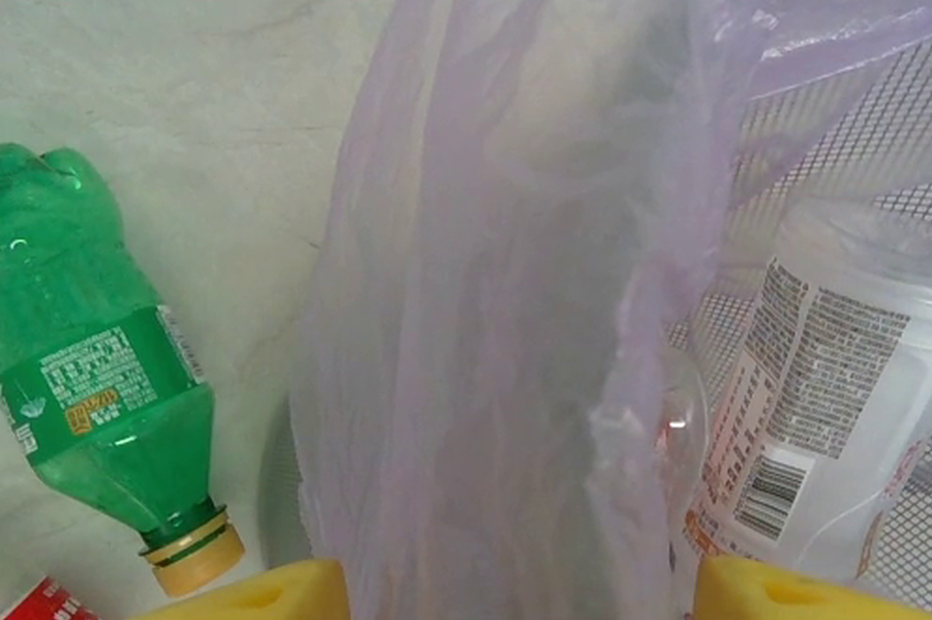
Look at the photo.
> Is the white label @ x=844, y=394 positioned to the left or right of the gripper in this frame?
Right
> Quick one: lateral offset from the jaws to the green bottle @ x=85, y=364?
Left: 0.138 m
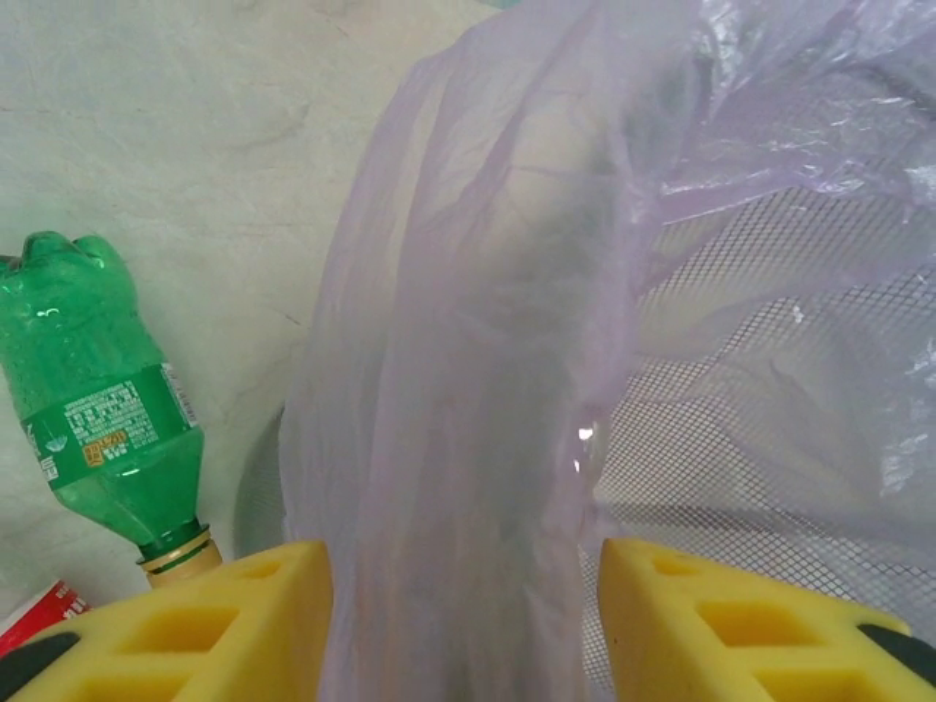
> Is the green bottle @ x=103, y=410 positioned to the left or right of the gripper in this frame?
Left
